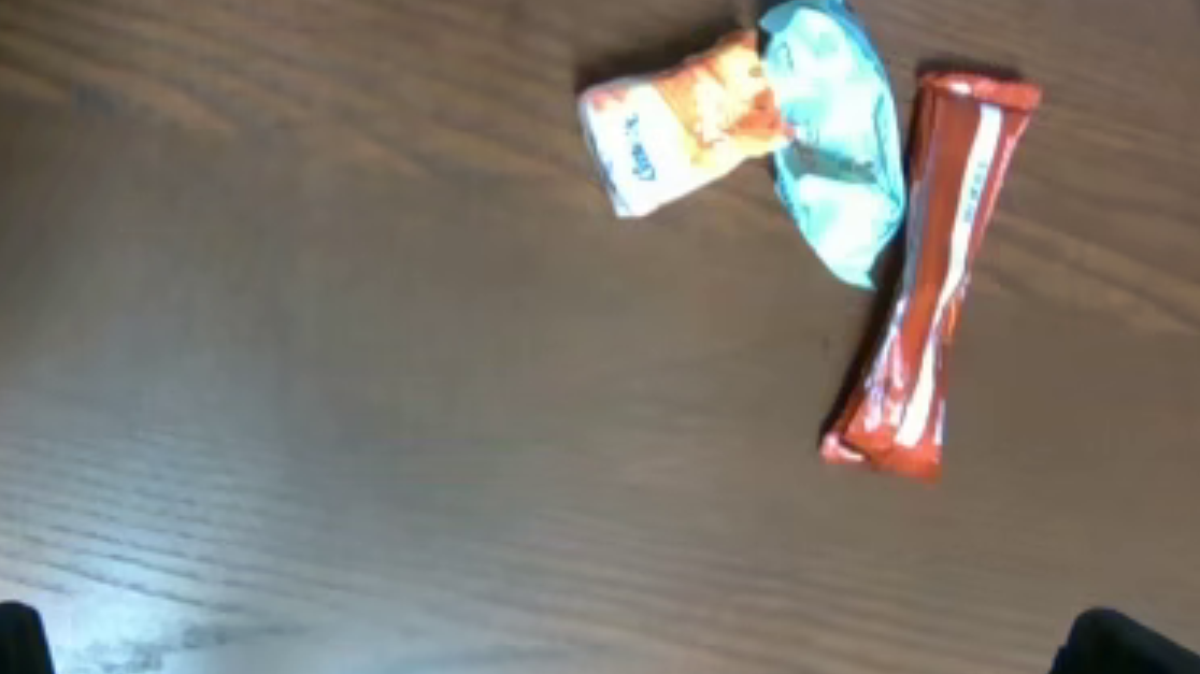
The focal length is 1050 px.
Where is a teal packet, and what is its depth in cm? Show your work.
Pixel: (840, 162)
Endpoints: (792, 144), (898, 134)
Size in pixels = √((898 - 792)² + (144 - 134)²) = 106 px
Physical size ≈ 4.0 cm
Distance from the camera = focal length · physical size / size in pixels = 1050 · 4.0 / 106 = 39.6 cm
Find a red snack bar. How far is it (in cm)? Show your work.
Pixel: (975, 108)
Endpoints: (878, 468), (983, 75)
Size in pixels = √((983 - 878)² + (468 - 75)²) = 407 px
Physical size ≈ 17.4 cm
Distance from the camera = focal length · physical size / size in pixels = 1050 · 17.4 / 407 = 44.9 cm
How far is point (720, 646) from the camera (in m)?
0.450
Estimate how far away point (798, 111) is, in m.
0.410
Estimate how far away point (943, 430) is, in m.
0.471
